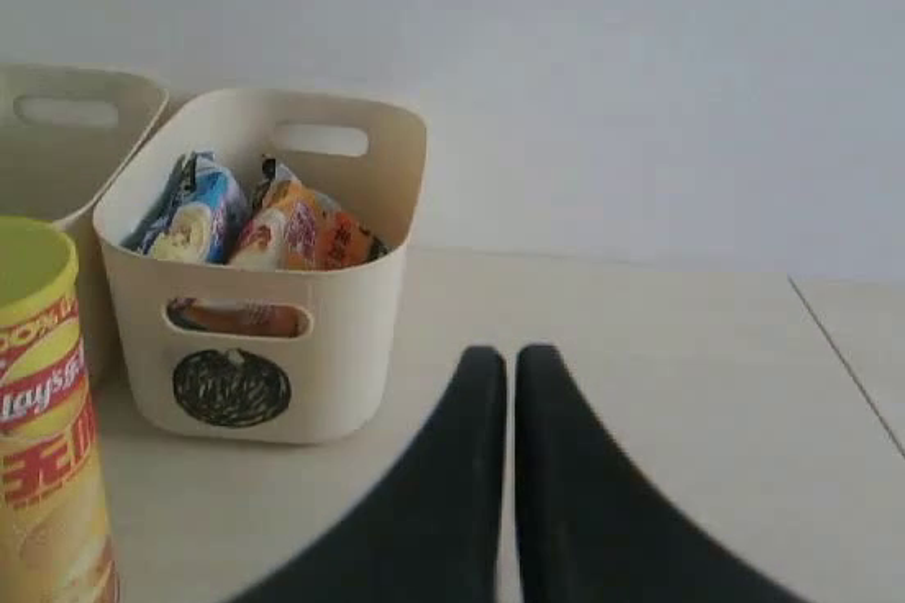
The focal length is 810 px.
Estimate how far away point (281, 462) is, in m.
0.50
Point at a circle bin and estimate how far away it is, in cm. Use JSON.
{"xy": [325, 371], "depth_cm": 47.4}
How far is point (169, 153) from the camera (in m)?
0.56
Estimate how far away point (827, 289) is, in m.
0.76
